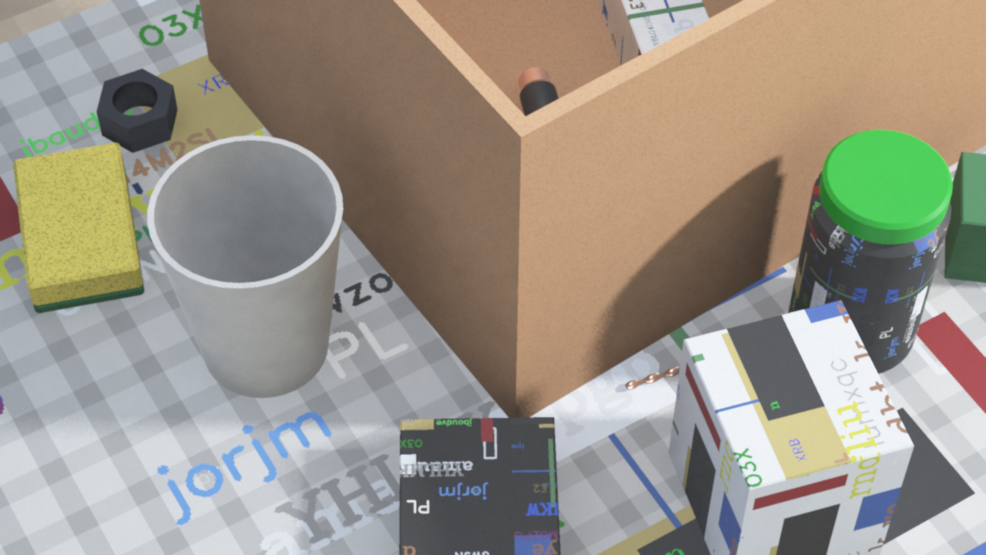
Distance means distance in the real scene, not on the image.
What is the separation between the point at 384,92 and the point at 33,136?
0.271 m

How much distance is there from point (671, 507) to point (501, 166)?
0.698ft

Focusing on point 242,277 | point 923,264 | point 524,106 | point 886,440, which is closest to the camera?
point 886,440

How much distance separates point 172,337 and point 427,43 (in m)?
0.255

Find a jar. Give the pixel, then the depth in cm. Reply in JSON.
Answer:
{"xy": [876, 237], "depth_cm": 94.5}

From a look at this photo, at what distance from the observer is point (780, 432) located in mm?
902

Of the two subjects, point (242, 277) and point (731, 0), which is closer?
point (242, 277)

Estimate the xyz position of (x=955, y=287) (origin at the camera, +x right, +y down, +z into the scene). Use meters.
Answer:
(0.242, 0.005, 1.072)

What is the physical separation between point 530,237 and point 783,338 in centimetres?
12.8

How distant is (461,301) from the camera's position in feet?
3.279

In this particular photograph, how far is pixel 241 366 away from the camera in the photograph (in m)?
1.001

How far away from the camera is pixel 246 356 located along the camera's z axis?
99.1 centimetres

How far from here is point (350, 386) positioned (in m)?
1.034

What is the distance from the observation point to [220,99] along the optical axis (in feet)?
3.769

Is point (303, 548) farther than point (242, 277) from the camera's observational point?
No

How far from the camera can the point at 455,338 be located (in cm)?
103.3

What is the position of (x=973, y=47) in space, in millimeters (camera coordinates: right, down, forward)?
(243, -116, 1038)

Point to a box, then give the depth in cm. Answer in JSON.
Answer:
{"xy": [788, 438], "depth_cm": 90.0}

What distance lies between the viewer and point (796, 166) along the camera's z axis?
39.79 inches
